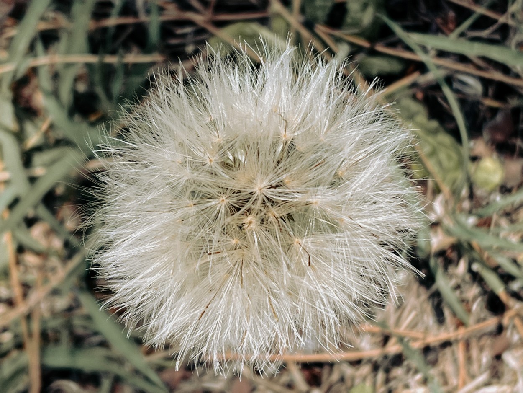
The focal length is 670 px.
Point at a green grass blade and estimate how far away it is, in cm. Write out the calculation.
Position in the image: (444, 89)
Opposite edges: (386, 16), (467, 182)
Apparent span = √((467 - 386)² + (182 - 16)²) = 185 px
Actual span ≈ 3.3 cm
Depth = focal length · actual span / apparent span = 670 · 3.3 / 185 = 12.0 cm
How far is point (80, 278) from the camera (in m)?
0.127
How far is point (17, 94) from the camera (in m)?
0.130
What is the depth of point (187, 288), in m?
0.095
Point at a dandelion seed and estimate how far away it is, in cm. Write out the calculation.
Position in the image: (255, 209)
Opposite edges: (108, 304), (396, 120)
Apparent span = √((396 - 108)² + (304 - 120)²) = 342 px
Actual span ≈ 4.8 cm
Depth = focal length · actual span / apparent span = 670 · 4.8 / 342 = 9.4 cm
